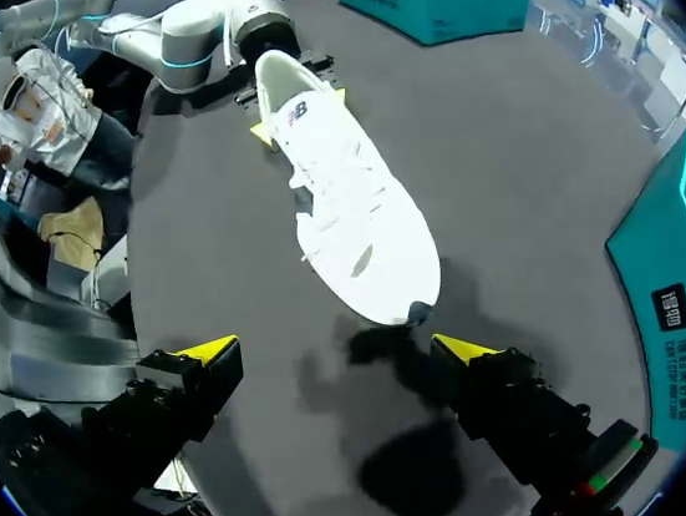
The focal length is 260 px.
Work out how far point (259, 87) is from the camera's viewpoint. Measure in inches.
=> 8.6 inches.
camera to point (438, 191) distance pls
Measure in inches.
=> 10.2 inches.
Has point (339, 64) got more than 10 inches of space between it and the camera?
=> Yes.
Quick one: depth of point (418, 99), in inches?
=> 11.7 inches.
how far apart point (438, 191) and point (533, 317)
Measure in inches.
=> 6.4 inches.
